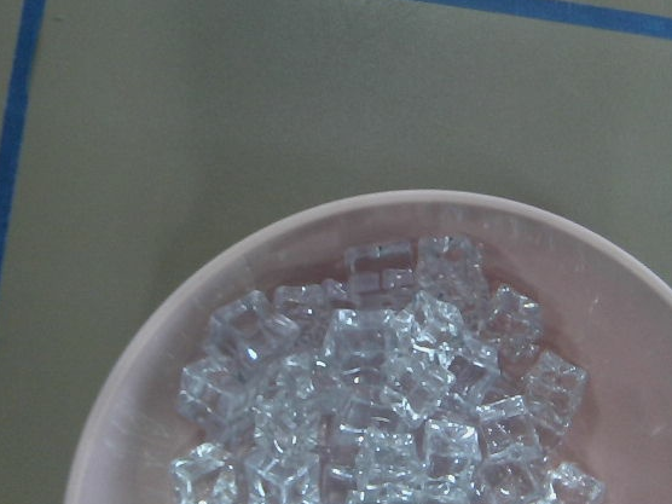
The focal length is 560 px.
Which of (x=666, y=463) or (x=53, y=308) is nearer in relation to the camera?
(x=666, y=463)

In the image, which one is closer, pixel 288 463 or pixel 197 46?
pixel 288 463

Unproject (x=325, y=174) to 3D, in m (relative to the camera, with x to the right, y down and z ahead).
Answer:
(-0.005, -0.036, 0.257)

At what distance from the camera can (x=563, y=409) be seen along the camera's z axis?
0.221 m

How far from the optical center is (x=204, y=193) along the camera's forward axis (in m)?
0.256

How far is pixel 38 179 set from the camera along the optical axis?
25.4 cm

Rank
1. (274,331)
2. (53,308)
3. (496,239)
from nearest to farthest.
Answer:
1. (496,239)
2. (274,331)
3. (53,308)

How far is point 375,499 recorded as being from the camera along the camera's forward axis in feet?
0.677

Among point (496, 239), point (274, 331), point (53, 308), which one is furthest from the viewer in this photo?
point (53, 308)

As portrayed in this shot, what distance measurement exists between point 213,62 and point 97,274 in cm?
11.1

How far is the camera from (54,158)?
254mm

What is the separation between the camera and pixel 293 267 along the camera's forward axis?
0.190 meters

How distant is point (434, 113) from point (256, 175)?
87 mm

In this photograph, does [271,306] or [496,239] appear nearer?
[496,239]

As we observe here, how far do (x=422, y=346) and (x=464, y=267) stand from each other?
0.108 ft

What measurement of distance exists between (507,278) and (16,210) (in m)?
0.215

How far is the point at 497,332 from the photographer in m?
0.214

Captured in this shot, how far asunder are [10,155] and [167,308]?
0.151m

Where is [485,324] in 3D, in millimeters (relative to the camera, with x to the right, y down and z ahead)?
(57, 27, 212)

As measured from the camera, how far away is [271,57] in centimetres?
25.6

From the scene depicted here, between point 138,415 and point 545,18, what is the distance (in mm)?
242

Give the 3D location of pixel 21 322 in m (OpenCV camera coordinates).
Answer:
(-0.142, 0.032, 0.254)

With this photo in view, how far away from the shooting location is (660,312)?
16.5 centimetres
